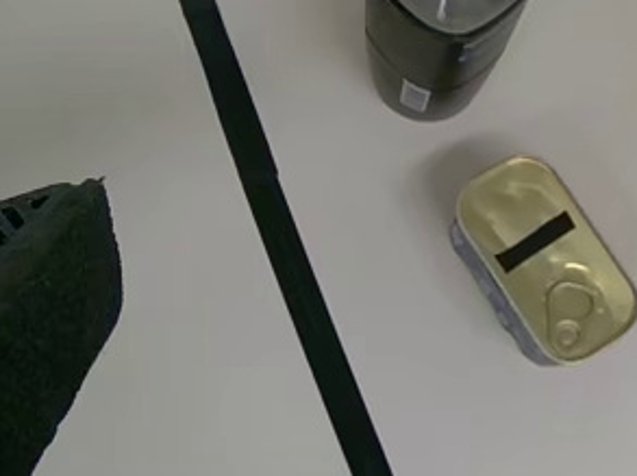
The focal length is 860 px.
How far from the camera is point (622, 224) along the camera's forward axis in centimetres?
45.3

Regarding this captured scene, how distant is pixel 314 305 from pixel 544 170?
0.135 metres

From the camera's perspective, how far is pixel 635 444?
1.392 ft

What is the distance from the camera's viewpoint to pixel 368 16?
40.5cm

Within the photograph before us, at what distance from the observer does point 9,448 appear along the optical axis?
9.6 centimetres

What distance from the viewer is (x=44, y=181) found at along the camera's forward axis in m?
0.466

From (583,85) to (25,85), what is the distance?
1.004ft

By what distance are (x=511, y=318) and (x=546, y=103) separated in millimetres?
134

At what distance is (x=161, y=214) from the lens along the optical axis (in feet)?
1.508

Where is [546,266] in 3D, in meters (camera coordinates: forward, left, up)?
(0.403, -0.109, -0.014)

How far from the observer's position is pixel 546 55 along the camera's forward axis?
47.9 centimetres

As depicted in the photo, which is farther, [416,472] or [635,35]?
[635,35]

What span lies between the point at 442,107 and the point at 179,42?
15.1 centimetres

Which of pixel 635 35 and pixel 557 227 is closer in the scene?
pixel 557 227

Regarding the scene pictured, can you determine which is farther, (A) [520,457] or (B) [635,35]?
(B) [635,35]

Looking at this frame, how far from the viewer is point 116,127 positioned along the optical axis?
0.472 meters

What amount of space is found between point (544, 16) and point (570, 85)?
4.7 cm

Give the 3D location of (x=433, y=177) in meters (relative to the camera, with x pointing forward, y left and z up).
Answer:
(0.462, -0.063, 0.033)

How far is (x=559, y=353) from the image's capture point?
392 millimetres

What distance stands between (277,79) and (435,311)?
0.155 meters

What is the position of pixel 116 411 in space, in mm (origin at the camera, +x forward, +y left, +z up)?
(436, 93, -81)
